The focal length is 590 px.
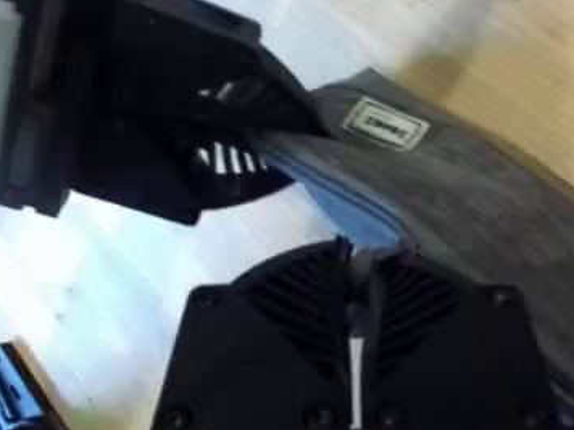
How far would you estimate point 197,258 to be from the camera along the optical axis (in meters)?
0.405

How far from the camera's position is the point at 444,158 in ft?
0.800

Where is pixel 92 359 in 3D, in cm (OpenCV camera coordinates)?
(-14.6, 11.1, 46.7)

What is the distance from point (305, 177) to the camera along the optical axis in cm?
23.3

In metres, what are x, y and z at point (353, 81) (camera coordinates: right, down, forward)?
(0.035, -0.070, 0.304)

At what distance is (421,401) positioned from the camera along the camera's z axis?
0.371ft

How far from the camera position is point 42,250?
50.0 cm

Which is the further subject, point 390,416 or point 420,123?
point 420,123

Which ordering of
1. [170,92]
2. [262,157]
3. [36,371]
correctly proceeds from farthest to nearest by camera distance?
1. [36,371]
2. [262,157]
3. [170,92]

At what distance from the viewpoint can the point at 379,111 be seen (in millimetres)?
273

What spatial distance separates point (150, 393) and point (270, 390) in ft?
1.110

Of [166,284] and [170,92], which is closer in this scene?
[170,92]

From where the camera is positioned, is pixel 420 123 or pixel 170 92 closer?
pixel 170 92

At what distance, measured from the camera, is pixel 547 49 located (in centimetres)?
27.4

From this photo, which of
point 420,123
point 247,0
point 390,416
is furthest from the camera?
point 247,0

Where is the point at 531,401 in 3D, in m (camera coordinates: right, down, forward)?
(0.048, 0.037, 0.111)

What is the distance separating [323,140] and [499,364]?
0.144 meters

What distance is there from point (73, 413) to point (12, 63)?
0.354 metres

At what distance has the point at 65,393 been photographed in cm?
48.7

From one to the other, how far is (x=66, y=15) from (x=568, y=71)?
216 mm

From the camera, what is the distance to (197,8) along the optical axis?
0.228 meters

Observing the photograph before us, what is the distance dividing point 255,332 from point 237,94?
124 mm

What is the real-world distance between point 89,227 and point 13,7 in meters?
0.284
